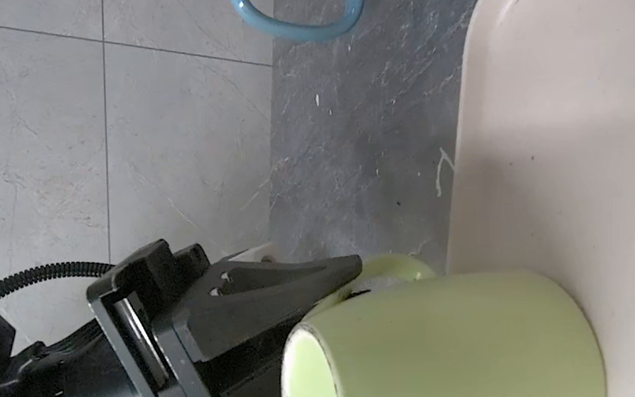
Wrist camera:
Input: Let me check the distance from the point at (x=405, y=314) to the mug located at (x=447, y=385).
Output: 1.0 inches
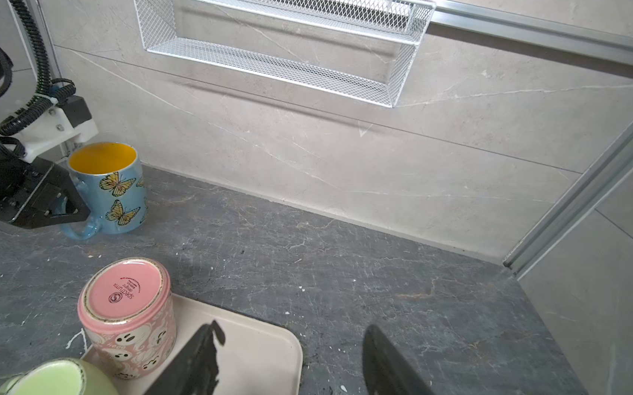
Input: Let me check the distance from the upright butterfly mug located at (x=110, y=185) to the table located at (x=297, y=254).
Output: 13.2 inches
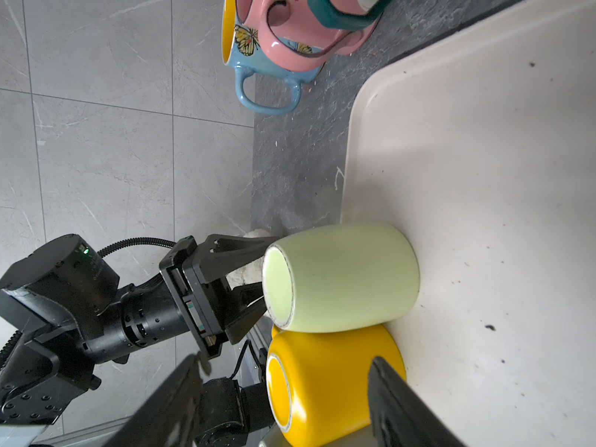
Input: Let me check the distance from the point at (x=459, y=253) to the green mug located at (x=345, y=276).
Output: 3.0 inches
